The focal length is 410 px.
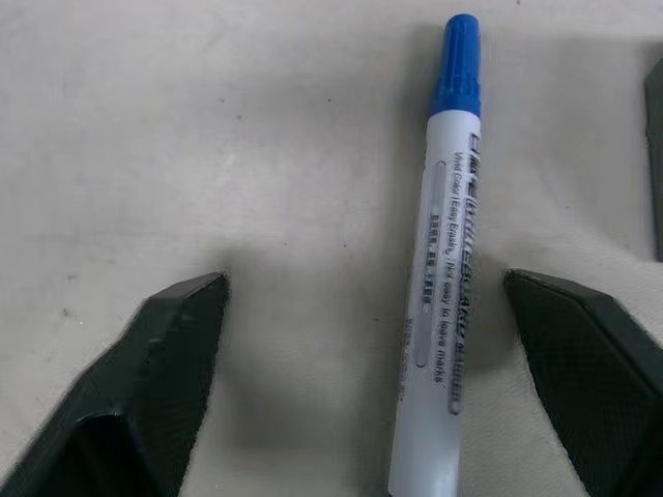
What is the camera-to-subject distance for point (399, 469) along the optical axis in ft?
0.279

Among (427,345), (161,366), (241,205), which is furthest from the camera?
(241,205)

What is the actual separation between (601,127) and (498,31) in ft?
0.135

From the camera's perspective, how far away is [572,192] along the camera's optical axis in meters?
0.107

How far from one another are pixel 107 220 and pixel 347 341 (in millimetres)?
72

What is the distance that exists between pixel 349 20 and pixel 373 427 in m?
0.116

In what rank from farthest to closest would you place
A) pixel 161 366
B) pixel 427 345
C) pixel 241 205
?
pixel 241 205, pixel 427 345, pixel 161 366

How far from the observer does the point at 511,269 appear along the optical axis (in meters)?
0.101

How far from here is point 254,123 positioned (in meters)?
0.117

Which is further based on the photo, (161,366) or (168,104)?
(168,104)

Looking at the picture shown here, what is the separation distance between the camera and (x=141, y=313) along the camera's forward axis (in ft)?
0.236

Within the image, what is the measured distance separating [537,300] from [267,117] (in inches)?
3.32

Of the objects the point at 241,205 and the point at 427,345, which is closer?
the point at 427,345

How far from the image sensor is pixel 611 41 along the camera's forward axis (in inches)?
4.71

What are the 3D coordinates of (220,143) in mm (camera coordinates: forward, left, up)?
(116, 31, 30)

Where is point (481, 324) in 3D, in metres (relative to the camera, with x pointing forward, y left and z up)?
(0.100, -0.037, -0.019)

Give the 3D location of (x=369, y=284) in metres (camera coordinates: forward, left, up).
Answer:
(0.103, -0.010, -0.009)

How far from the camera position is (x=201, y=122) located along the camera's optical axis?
117mm

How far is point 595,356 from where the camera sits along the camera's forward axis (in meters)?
0.066

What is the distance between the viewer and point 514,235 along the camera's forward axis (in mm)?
105

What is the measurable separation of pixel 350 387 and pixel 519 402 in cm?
4.0

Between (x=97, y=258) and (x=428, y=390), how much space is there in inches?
3.53

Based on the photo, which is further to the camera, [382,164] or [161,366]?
[382,164]
